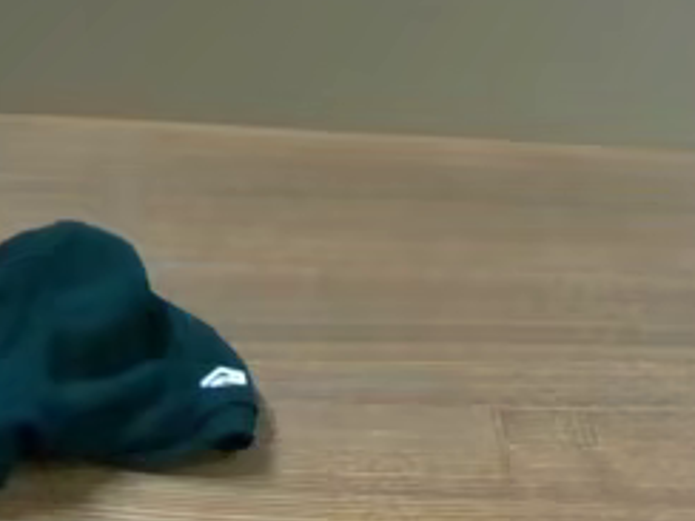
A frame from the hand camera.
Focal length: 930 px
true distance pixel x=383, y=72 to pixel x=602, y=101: 148 mm
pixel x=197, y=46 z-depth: 594 mm
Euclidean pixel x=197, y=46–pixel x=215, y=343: 274 mm
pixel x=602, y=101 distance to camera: 618 mm
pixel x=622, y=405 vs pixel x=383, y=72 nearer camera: pixel x=622, y=405
